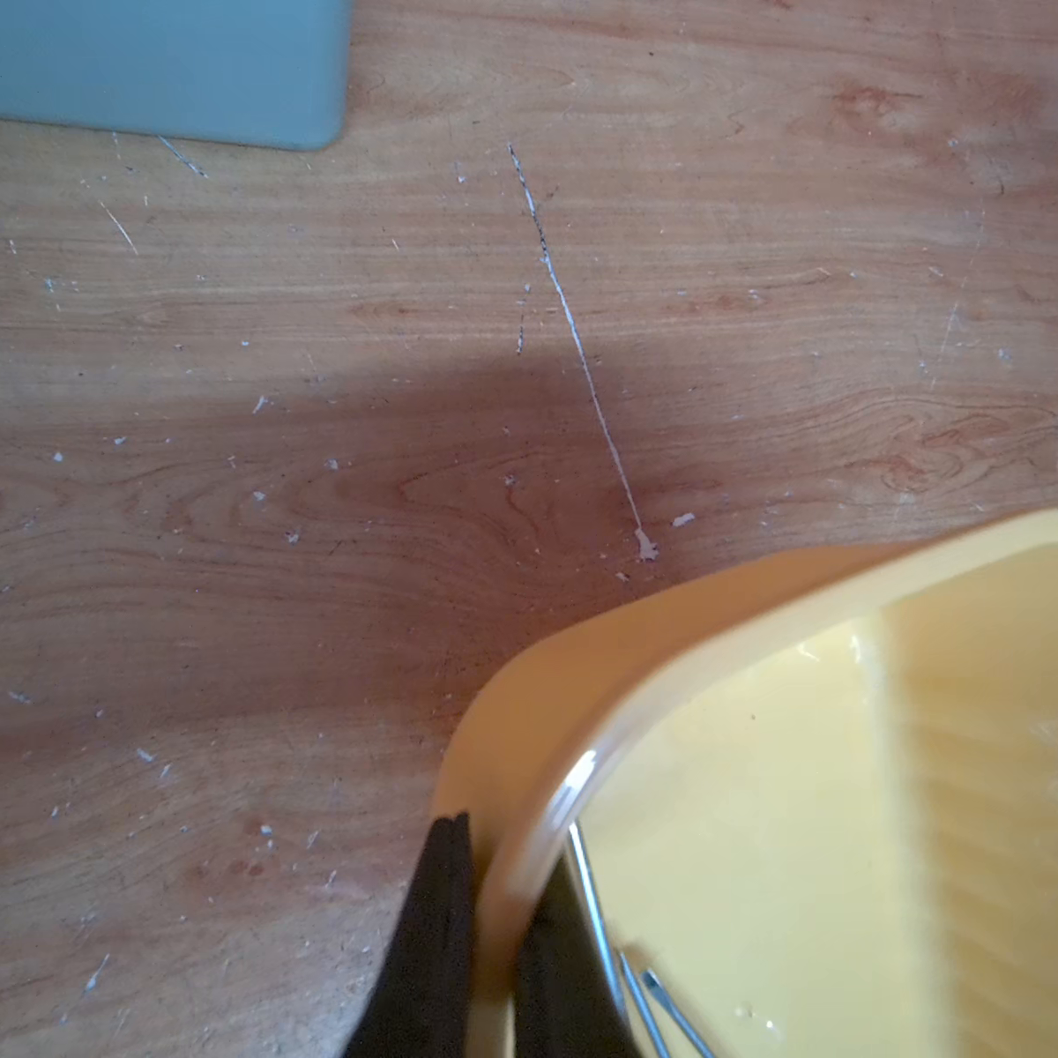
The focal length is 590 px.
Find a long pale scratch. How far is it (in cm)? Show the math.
Pixel: (644, 545)
Edges: (515, 151), (651, 560)
Size in pixels = sqrt((651 - 515)^2 + (560 - 151)^2) = 431 px
Physical size: about 17.7 cm
Depth = focal length * physical size / size in pixels = 590 * 17.7 / 431 = 24.2 cm
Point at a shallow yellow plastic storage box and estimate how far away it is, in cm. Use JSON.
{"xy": [879, 758], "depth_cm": 17.6}
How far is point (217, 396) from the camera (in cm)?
22.3
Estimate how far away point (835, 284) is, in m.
0.285
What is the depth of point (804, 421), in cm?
26.6
